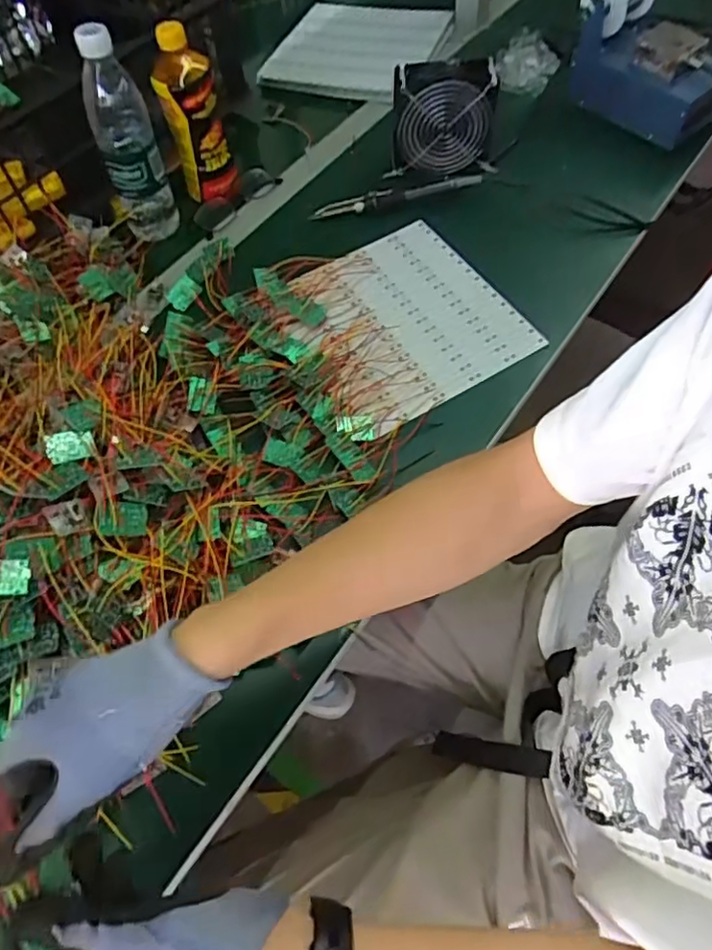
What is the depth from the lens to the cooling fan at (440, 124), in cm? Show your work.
Opposite edges: (446, 61), (446, 177)
Actual size parallel to the image plane ≈ 14.1 cm
Size in the image = 177 - 61 = 116 px
Focal length ≈ 640 px
Depth = focal length · actual size / size in the image = 640 · 14.1 / 116 = 77.8 cm
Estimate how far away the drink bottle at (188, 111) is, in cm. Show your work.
Opposite edges: (167, 20), (212, 200)
Actual size parallel to the image plane ≈ 22.0 cm
Size in the image = √((212 - 167)² + (200 - 20)²) = 186 px
Depth = focal length · actual size / size in the image = 640 · 22.0 / 186 = 75.7 cm
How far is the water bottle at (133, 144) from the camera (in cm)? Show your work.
Opposite edges: (86, 23), (160, 240)
Actual size parallel to the image plane ≈ 25.9 cm
Size in the image = √((160 - 86)² + (240 - 23)²) = 229 px
Depth = focal length · actual size / size in the image = 640 · 25.9 / 229 = 72.4 cm
